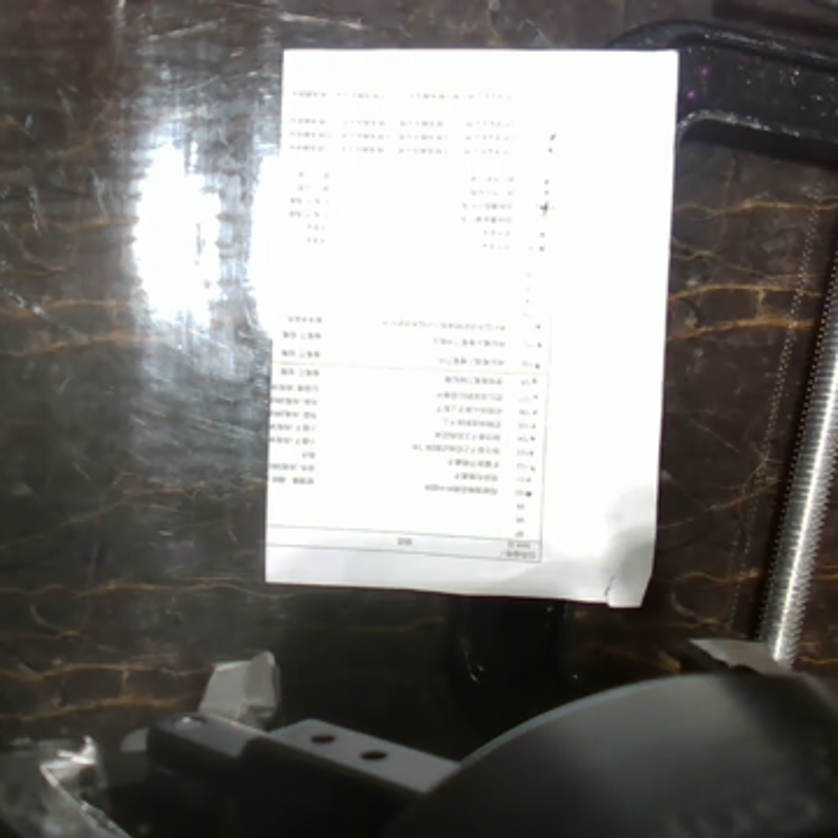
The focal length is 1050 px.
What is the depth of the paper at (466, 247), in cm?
41.5
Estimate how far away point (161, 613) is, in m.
0.426
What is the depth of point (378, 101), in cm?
41.8
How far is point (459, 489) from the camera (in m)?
0.415
